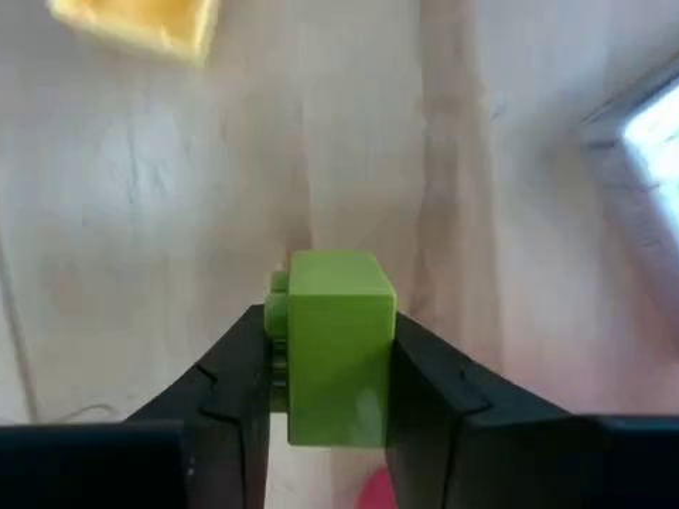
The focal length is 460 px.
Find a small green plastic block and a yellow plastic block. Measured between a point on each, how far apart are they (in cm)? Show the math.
Small green plastic block: pixel (340, 297), depth ≈ 8.1 cm
Yellow plastic block: pixel (164, 26), depth ≈ 9.9 cm
Offset across the image ≈ 6.7 cm
Depth offset = 9.9 − 8.1 = 1.8 cm
Straight-line distance = √(offset across the image² + depth offset²) = √(6.7² + 1.8²) = 6.9 cm
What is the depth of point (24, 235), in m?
0.125
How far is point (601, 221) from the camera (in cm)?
13.9
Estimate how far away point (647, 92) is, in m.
0.125
